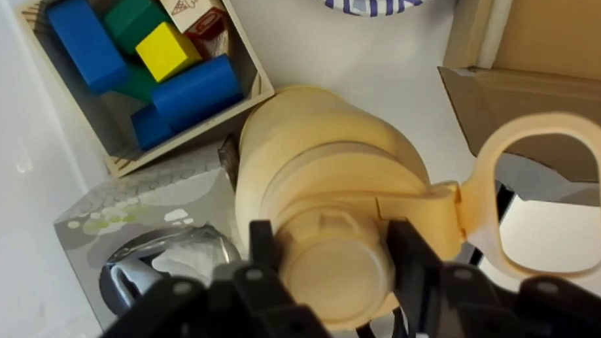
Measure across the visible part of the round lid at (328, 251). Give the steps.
Physical size ~ 4.2 cm
Opposite edges: (310, 210), (360, 325)
Apparent size = sqrt((360 - 310)**2 + (325 - 210)**2) = 125 px
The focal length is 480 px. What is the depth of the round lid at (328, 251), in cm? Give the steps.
Distance from the camera = focal length * physical size / apparent size = 480 * 4.2 / 125 = 16.1 cm
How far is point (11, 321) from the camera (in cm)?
37.9
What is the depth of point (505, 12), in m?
0.349
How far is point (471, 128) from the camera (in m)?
0.293
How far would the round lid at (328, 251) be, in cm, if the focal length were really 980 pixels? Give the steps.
Distance from the camera = focal length * physical size / apparent size = 980 * 4.2 / 125 = 32.9 cm
